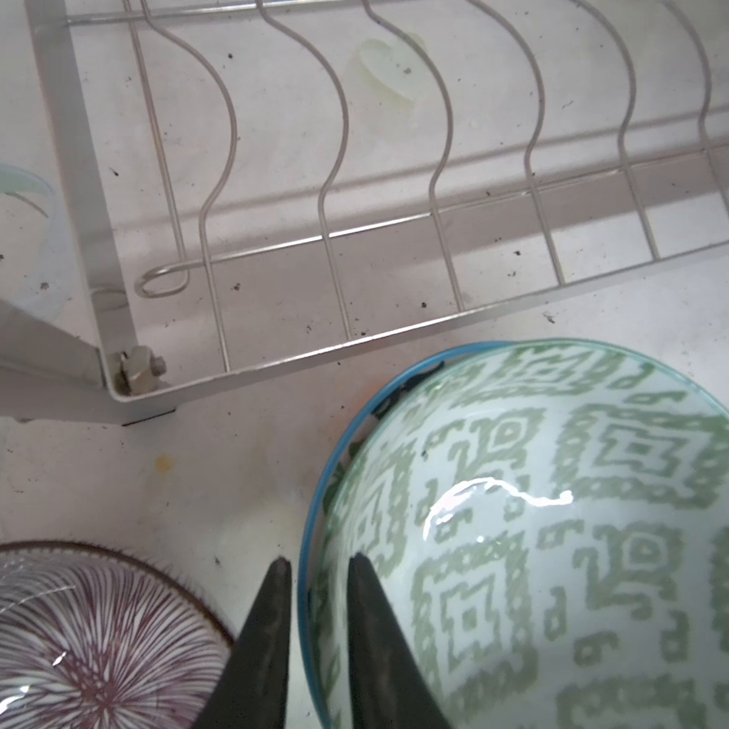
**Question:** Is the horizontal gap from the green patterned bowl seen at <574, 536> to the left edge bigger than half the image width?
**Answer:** Yes

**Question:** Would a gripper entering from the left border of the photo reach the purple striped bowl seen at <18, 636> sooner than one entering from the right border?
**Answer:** Yes

